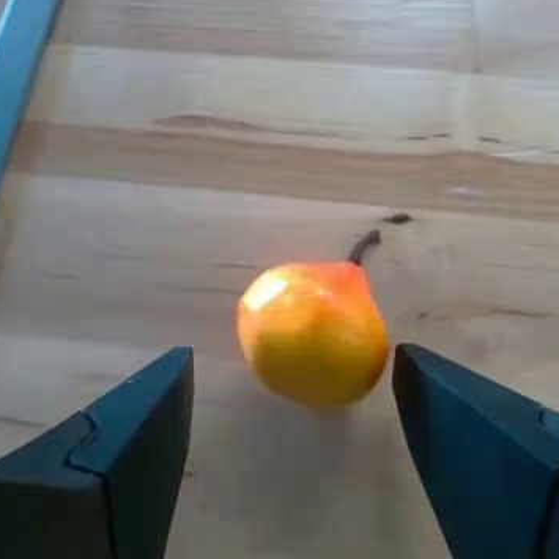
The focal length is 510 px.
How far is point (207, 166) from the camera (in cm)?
13.3
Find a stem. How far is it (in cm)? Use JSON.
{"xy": [372, 238], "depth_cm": 12.5}
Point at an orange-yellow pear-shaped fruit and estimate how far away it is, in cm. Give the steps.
Location: (312, 333)
Edges: (240, 337), (386, 333)
Size in pixels = sqrt((386 - 240)^2 + (337 - 333)^2) = 146 px
Real size ≈ 2.9 cm
Depth = focal length * real size / size in pixels = 510 * 2.9 / 146 = 10.1 cm
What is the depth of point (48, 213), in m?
0.129
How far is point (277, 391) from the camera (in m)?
0.102
